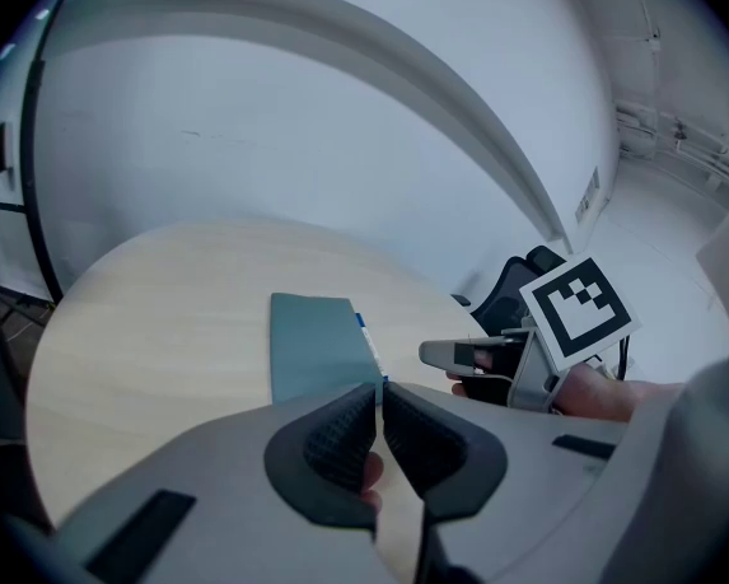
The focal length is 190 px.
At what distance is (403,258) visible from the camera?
103.8 cm

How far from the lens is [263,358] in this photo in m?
0.245

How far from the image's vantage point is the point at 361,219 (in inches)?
32.56

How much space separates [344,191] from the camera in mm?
727

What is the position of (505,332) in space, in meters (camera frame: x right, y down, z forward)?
(0.112, 0.033, 0.129)

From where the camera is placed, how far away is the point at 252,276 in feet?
1.221

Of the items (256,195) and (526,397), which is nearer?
(526,397)

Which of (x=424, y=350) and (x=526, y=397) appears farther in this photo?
(x=424, y=350)

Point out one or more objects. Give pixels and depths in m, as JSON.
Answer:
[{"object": "notebook", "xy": [312, 340], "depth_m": 0.292}]

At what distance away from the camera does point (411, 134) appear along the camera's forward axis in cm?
64.4

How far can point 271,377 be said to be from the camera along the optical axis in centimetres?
22.5

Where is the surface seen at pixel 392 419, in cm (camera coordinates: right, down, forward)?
(1.5, 7.2, 9.5)

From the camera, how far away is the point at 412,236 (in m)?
0.961

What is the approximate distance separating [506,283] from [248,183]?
1479 millimetres

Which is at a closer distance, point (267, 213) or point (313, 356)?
point (313, 356)

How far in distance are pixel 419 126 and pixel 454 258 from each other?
81.1 cm

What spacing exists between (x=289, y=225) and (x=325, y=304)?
451 mm

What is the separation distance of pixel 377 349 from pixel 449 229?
94.0cm
